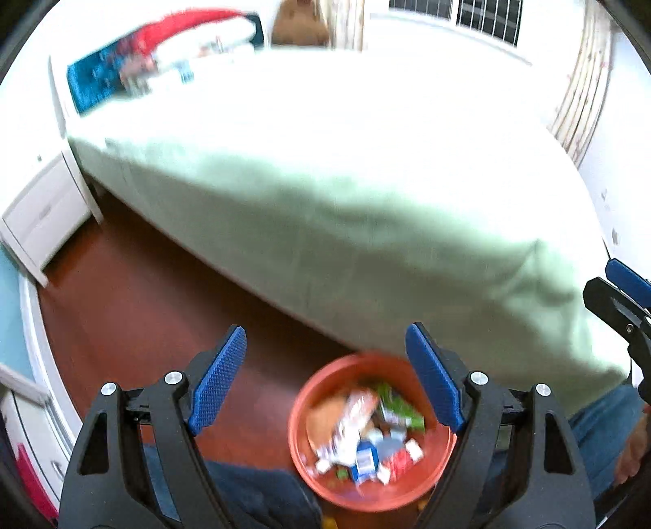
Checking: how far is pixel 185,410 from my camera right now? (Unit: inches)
About 2.4 inches.
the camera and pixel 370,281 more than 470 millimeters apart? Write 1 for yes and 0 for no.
0
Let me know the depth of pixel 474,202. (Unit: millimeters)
Looks like 167 millimeters.
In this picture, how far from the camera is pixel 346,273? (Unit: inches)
I'd estimate 9.0 inches.
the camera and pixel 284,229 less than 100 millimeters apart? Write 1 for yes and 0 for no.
0
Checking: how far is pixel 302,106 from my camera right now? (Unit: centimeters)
Close to 27.1 centimeters.
